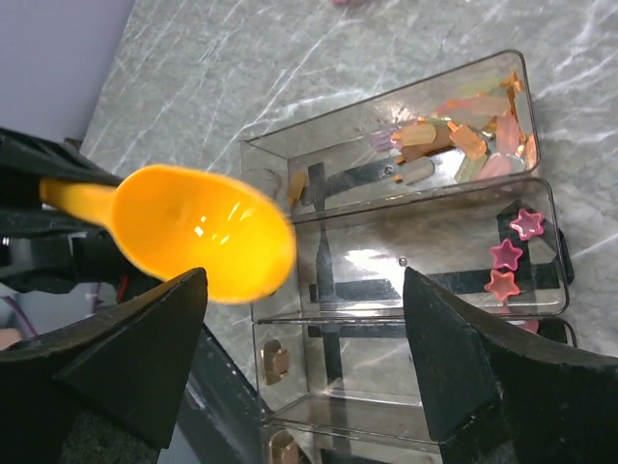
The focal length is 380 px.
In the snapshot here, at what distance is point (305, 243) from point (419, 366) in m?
0.259

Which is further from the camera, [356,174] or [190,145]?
[190,145]

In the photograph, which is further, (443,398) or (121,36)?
(121,36)

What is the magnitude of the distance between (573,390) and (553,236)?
9.72 inches

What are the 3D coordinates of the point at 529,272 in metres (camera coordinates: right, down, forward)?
(0.150, 0.030, 0.265)

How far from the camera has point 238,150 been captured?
435mm

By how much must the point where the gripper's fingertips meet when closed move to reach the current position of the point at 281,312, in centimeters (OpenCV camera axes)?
(-3.0, 6.5, 23.5)

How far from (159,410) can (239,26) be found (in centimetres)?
45.4

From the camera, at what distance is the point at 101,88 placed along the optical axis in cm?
67.2

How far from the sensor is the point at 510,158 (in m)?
0.271

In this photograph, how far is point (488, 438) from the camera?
2.89 inches

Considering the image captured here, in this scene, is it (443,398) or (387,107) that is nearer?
(443,398)

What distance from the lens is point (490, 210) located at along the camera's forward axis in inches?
11.12

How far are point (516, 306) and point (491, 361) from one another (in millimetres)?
227

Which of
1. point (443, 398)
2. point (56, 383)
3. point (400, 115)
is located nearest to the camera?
point (56, 383)

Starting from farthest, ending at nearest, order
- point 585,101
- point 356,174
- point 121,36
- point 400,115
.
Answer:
1. point 121,36
2. point 356,174
3. point 400,115
4. point 585,101

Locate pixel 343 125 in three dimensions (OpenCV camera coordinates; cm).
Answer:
(2.3, -8.9, 32.5)

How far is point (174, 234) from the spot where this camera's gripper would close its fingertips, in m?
0.104

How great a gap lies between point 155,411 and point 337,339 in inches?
10.22

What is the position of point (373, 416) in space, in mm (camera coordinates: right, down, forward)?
(44, 145, 296)

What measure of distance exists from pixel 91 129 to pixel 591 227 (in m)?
0.708

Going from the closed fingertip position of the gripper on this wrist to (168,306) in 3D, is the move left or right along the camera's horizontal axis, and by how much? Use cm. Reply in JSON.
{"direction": "left", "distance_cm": 3.8}

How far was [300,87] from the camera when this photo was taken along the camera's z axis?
1.283 ft

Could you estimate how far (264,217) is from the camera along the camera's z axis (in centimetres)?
17.4

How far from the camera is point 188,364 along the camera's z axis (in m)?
0.128

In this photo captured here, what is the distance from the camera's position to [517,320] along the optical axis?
10.32 inches

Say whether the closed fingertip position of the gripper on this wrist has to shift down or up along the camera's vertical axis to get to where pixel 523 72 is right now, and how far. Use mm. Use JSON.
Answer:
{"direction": "up", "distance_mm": 111}
